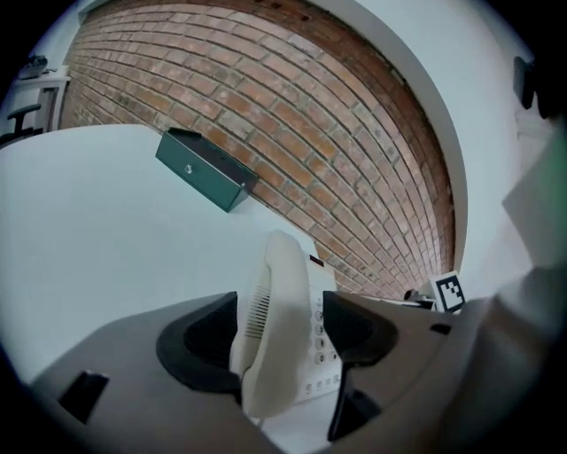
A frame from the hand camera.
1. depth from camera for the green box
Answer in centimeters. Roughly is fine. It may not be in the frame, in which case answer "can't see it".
24 cm
